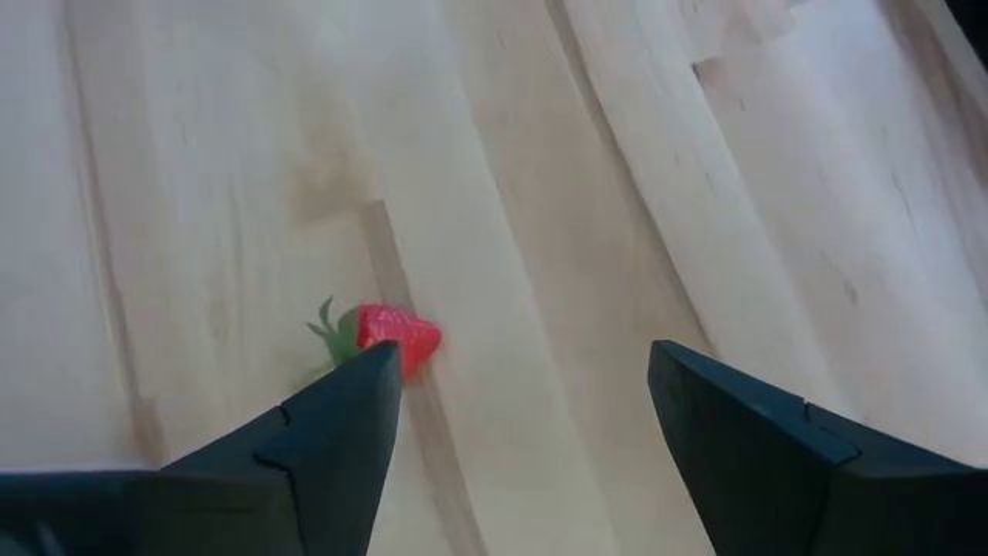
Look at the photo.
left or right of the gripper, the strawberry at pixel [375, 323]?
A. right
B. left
B
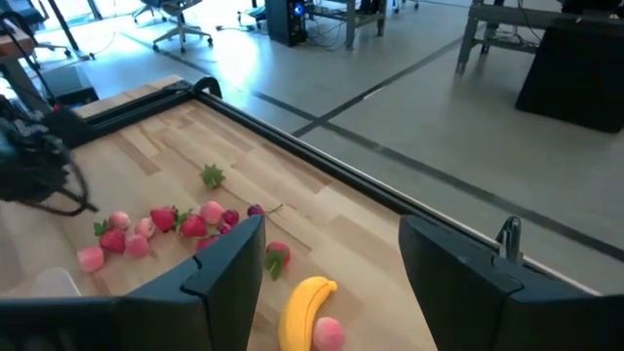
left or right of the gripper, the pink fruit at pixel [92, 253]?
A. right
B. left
B
